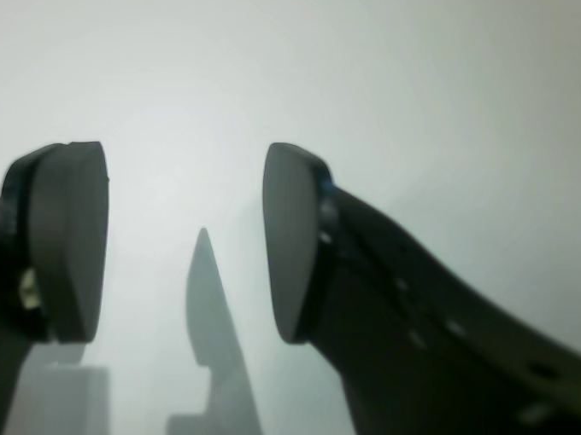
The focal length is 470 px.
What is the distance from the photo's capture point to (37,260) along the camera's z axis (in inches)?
2.97

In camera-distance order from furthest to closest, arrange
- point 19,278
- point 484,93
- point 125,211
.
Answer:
point 484,93 → point 125,211 → point 19,278

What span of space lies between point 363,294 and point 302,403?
0.109 metres

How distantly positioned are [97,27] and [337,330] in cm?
14.1

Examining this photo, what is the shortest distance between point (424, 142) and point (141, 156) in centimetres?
11.5

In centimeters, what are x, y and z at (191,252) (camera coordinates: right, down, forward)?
(-3.6, 1.2, 16.5)

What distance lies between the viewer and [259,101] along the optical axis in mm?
180

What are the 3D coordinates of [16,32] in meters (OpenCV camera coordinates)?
(-0.097, -0.066, 0.150)

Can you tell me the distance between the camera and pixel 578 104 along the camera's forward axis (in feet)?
0.765

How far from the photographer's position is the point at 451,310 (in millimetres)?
66

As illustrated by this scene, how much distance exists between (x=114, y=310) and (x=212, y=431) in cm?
5.3

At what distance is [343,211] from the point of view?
86 mm

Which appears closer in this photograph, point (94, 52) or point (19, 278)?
point (19, 278)

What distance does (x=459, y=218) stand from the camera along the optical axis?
0.204 m

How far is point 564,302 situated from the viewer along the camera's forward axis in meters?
0.215

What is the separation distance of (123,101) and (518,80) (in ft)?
0.561

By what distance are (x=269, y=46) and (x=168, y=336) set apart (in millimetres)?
117

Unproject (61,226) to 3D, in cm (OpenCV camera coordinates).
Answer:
(-4.0, 0.2, 7.8)

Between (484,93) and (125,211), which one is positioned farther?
(484,93)

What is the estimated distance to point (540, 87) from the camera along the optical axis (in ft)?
0.746

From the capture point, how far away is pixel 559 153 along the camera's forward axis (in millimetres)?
226

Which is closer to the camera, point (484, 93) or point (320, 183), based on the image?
point (320, 183)

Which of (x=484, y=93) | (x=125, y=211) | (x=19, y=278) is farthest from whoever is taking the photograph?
(x=484, y=93)
